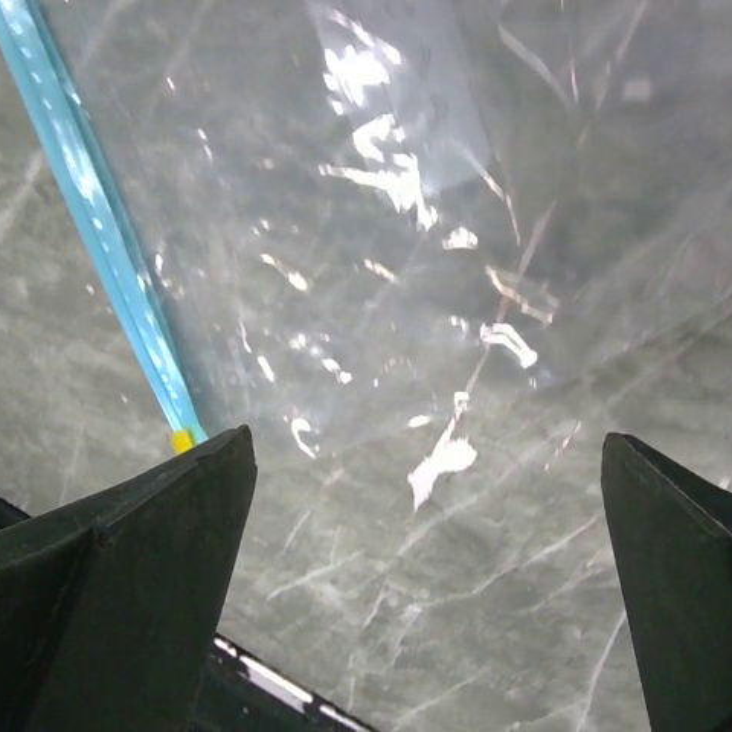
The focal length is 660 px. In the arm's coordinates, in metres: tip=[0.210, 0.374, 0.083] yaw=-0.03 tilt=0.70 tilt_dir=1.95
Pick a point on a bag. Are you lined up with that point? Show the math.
Bag: pixel (481, 197)
Spot straight below the gripper: (506, 372)
Error right in the picture: about -0.008 m
Error up in the picture: about 0.054 m
Picture right, in the arm's axes = (cos(yaw), sin(yaw)) = (cos(-0.03), sin(-0.03)) = (1.000, -0.030)
Picture up, in the arm's axes = (-sin(yaw), cos(yaw)) = (0.030, 1.000)
Move = error right * picture right + error up * picture up = -0.008 * (1.000, -0.030) + 0.054 * (0.030, 1.000) = (-0.006, 0.054) m
Target = tip + move = (0.210, 0.374) + (-0.006, 0.054) = (0.204, 0.428) m
Distance to move = sqrt((-0.006)^2 + 0.054^2) = 0.054 m
Lined up (within 0.02 m)? 0.054 >= 0.02, so no
